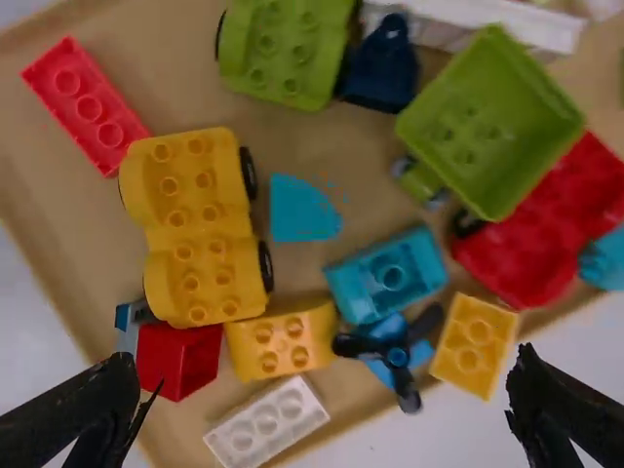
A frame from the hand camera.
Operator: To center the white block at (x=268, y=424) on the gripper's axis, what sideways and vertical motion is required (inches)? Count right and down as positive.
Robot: [-1.2, +4.6]
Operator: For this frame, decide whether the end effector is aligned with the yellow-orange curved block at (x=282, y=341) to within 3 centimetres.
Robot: No.
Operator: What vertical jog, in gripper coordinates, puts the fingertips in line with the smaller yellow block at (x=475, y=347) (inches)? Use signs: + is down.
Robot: +2.6
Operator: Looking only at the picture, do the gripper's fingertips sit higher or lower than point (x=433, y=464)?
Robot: Higher.
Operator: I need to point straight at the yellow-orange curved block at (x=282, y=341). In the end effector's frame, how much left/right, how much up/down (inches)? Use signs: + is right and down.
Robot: [-0.8, +2.6]
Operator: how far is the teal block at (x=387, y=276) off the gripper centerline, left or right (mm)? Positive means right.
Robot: +35
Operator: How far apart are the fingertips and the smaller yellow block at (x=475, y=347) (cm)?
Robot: 13.3
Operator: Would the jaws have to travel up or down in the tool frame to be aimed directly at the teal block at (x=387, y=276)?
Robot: down
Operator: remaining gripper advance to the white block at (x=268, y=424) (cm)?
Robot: 7.6
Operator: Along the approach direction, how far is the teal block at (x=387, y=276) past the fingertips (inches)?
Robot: 3.9
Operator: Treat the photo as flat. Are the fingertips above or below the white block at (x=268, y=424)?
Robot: Above.
